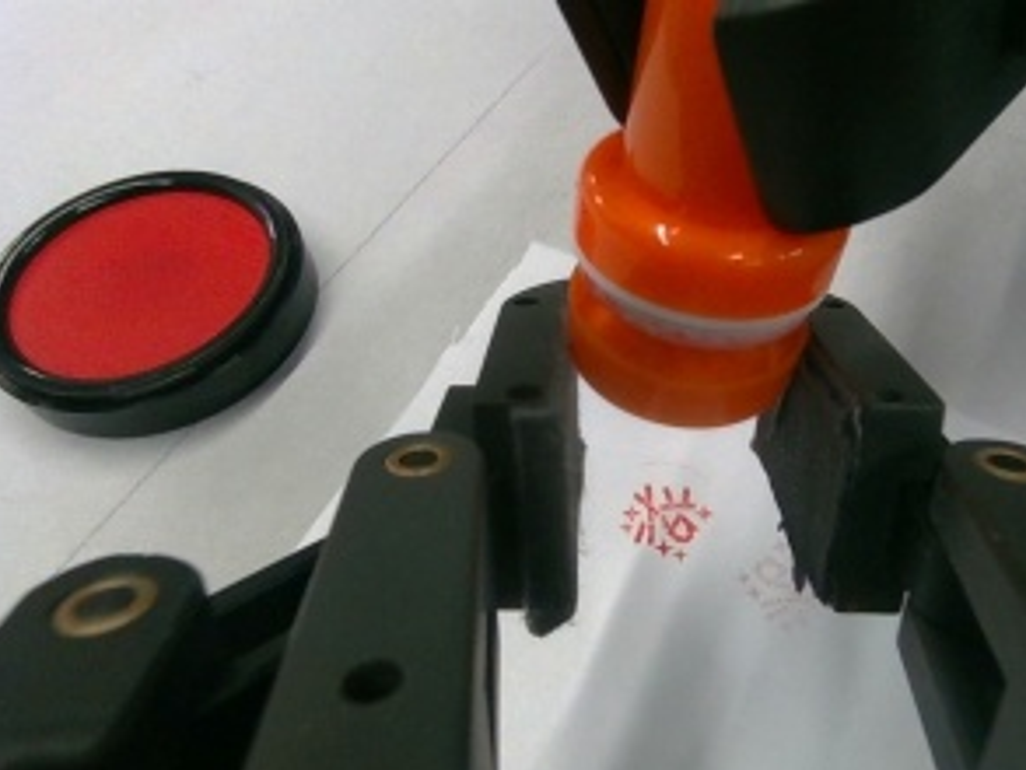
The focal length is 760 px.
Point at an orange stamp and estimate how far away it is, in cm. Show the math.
Position in the image: (691, 299)
Endpoints: (584, 173), (835, 271)
Size in pixels = sqrt((835 - 584)^2 + (271 - 173)^2) = 269 px
Physical size ≈ 2.6 cm
Distance = focal length * physical size / size in pixels = 760 * 2.6 / 269 = 7.3 cm
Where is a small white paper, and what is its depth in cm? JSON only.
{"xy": [702, 698], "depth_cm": 13.1}
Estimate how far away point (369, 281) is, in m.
0.182
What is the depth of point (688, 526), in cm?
14.8
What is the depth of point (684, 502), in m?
0.151
